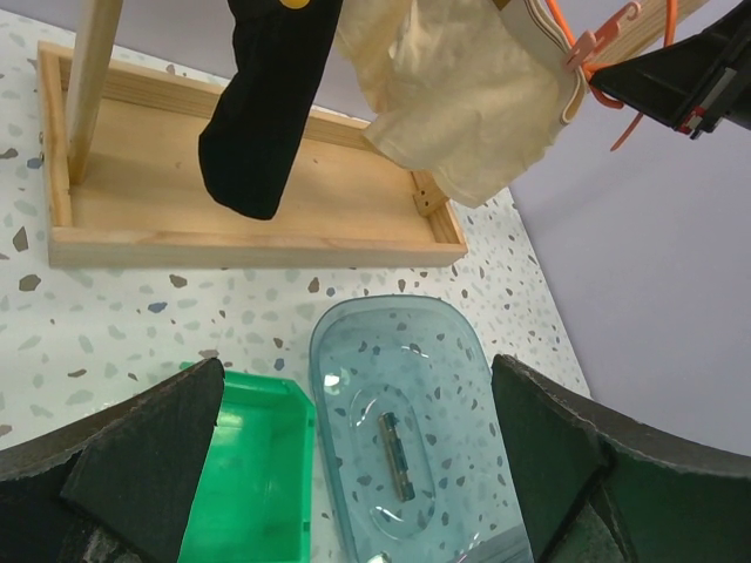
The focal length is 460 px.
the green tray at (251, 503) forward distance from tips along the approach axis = 58 mm.
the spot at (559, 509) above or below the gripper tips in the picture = Below.
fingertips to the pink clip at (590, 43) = 354 mm.
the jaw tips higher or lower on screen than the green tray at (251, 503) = Higher.
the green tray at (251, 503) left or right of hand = Left.
